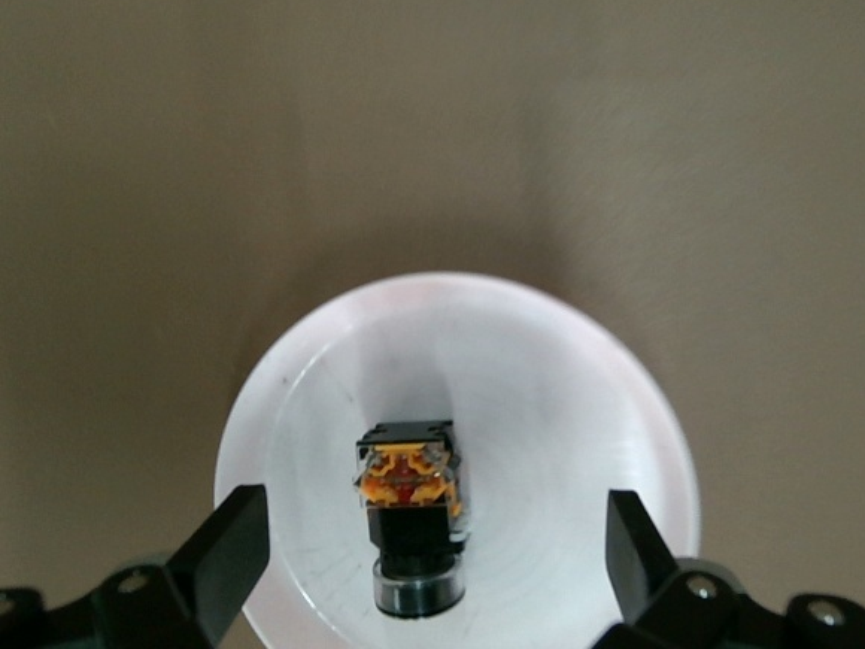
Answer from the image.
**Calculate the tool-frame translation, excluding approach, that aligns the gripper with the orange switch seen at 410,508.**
left: 1.4 cm, down: 2.4 cm

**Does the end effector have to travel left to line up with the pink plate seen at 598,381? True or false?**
false

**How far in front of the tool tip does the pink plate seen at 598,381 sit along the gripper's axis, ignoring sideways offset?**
6.3 cm

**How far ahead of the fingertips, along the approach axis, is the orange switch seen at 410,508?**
4.5 cm

